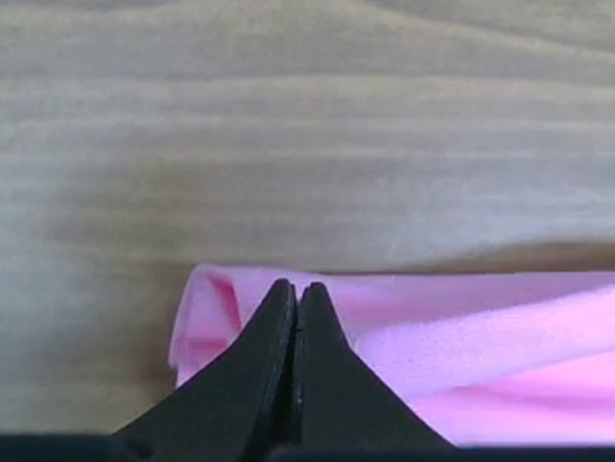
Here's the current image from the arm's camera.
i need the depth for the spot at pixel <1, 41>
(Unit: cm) 20.6 cm from the camera.
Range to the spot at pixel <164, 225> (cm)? 21.4 cm from the camera.
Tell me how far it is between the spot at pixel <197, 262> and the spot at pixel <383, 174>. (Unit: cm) About 5.8 cm, straight-line.
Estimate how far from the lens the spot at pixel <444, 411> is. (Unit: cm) 22.5 cm or so.
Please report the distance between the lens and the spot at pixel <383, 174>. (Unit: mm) I'd estimate 227 mm.
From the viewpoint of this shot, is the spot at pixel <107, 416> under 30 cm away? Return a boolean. True
